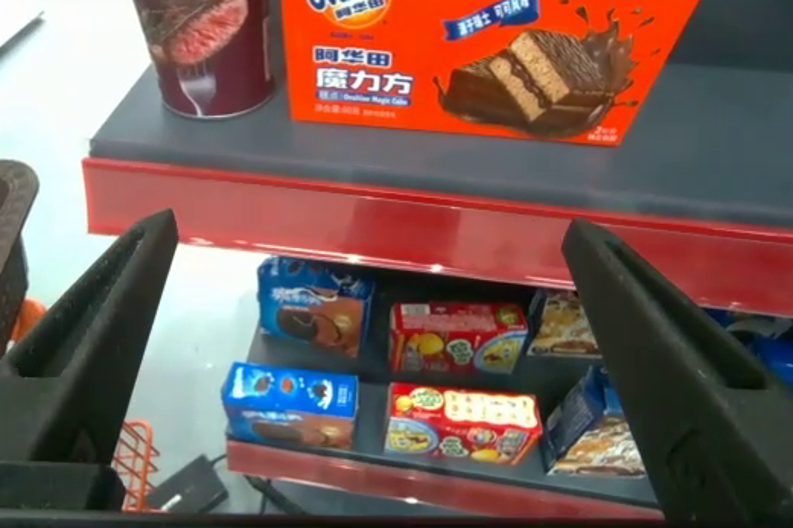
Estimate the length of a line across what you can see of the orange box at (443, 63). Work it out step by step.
True size ≈ 16.9 cm
Endpoints: (288, 63), (662, 63)
Size in the image = 662 - 288 = 374 px
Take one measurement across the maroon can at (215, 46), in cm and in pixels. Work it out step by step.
True size ≈ 6.0 cm
Endpoints: (149, 50), (267, 43)
Size in the image = √((267 - 149)² + (50 - 43)²) = 118 px
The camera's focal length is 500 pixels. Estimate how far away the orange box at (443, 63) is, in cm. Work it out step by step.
Depth = focal length · true size / size in the image = 500 · 16.9 / 374 = 22.6 cm
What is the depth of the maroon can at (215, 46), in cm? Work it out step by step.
Depth = focal length · true size / size in the image = 500 · 6.0 / 118 = 25.4 cm
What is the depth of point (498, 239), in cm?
23.9
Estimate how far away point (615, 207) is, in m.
0.23
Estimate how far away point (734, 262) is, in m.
0.23
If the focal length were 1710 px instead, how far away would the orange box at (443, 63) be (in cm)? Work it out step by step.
Depth = focal length · true size / size in the image = 1710 · 16.9 / 374 = 77.3 cm
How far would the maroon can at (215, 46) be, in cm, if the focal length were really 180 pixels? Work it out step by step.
Depth = focal length · true size / size in the image = 180 · 6.0 / 118 = 9.2 cm
